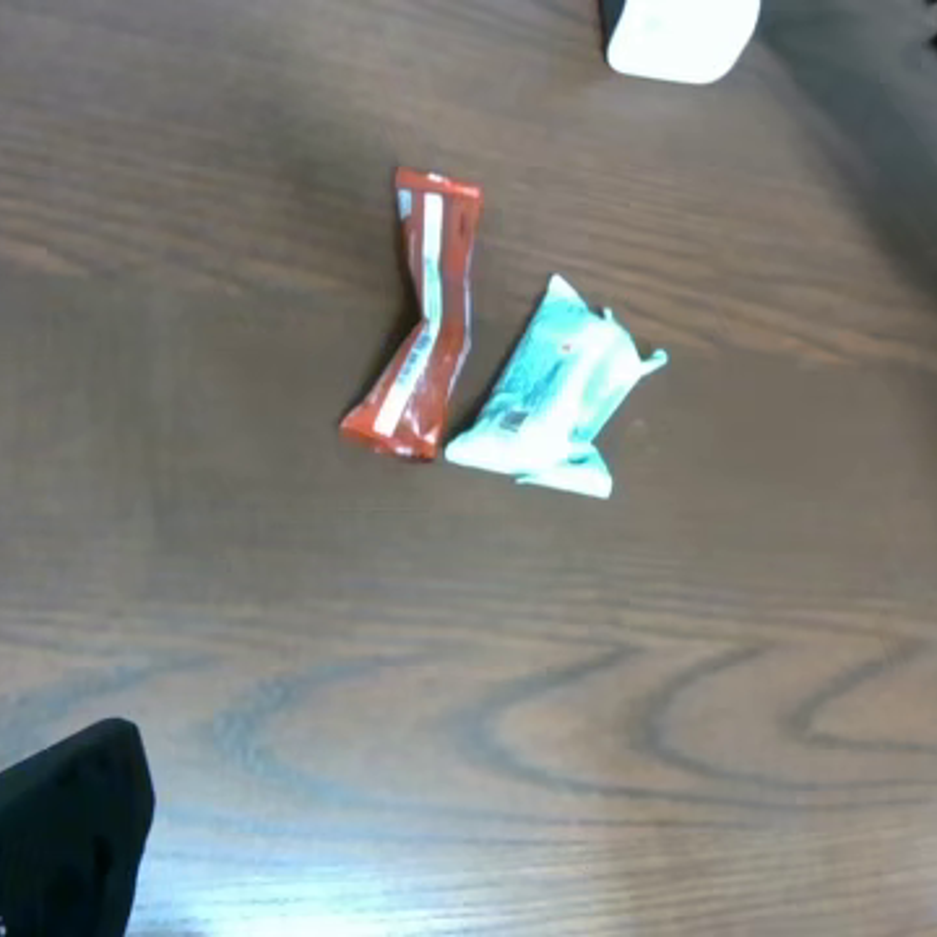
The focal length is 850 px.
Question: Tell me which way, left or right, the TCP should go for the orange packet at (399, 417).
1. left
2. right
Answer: 1.

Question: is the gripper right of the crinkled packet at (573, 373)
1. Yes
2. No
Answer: 2.

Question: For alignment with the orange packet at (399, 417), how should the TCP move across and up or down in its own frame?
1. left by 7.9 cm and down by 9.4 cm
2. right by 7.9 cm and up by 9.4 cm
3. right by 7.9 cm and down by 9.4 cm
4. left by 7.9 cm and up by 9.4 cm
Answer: 1.

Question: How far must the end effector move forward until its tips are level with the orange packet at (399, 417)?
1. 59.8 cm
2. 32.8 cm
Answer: 2.

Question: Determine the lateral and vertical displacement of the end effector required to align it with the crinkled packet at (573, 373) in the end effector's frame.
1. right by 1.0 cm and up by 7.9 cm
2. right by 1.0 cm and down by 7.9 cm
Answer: 2.

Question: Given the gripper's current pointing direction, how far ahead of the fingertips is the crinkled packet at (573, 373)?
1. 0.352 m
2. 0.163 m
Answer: 1.

